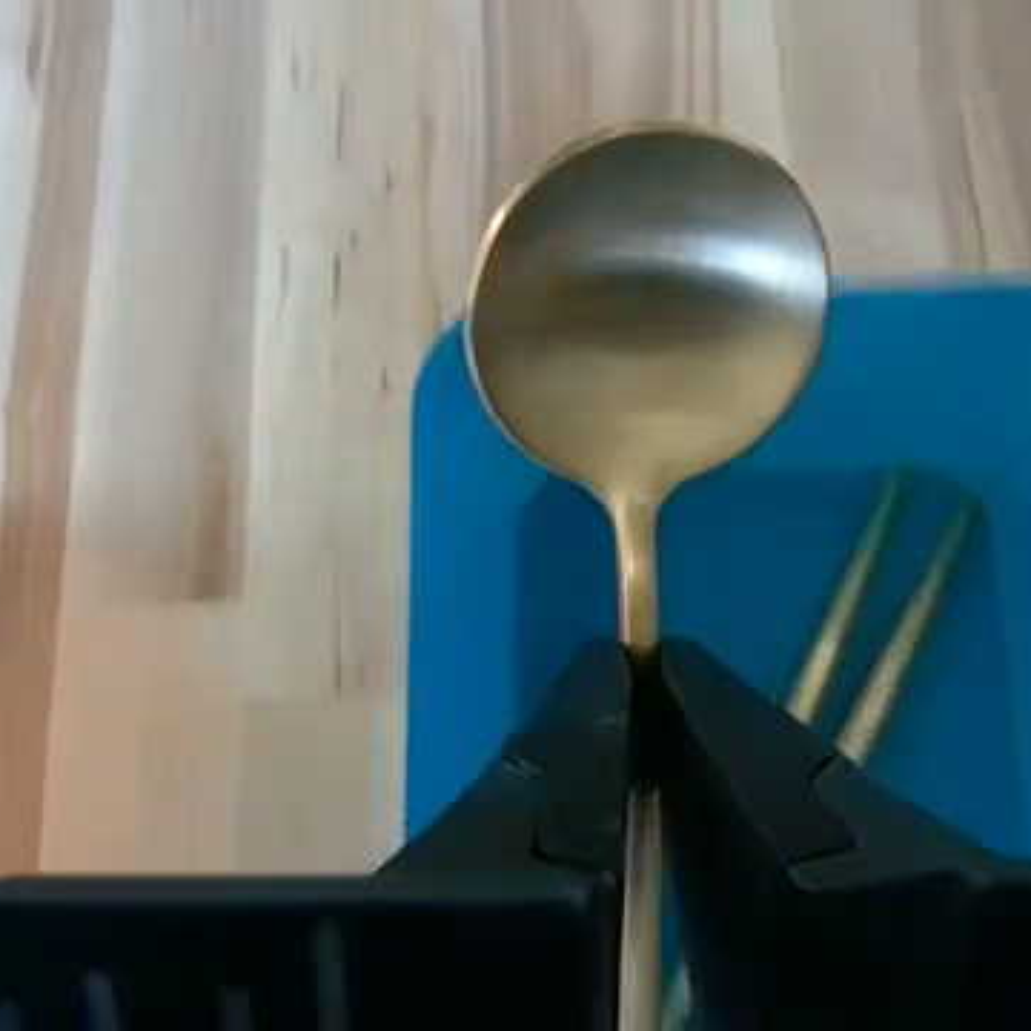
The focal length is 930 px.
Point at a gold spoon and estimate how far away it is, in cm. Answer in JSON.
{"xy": [648, 310], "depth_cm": 10.3}
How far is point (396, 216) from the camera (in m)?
0.230
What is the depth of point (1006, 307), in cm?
14.4
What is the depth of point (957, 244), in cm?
21.7
